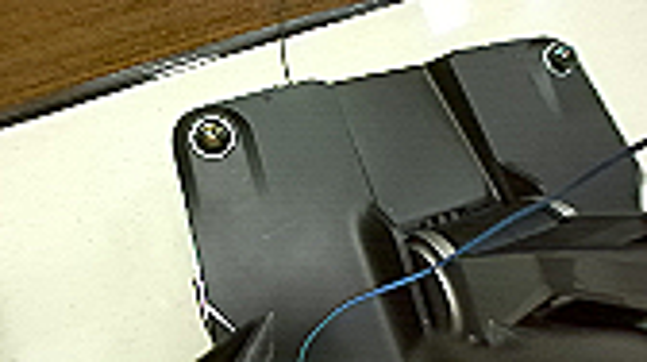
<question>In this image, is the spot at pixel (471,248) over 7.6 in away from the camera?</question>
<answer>yes</answer>
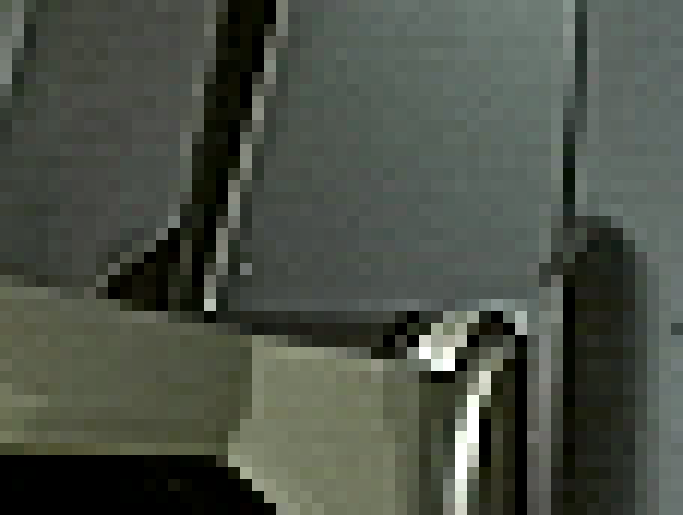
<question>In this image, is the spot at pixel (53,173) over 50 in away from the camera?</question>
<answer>no</answer>
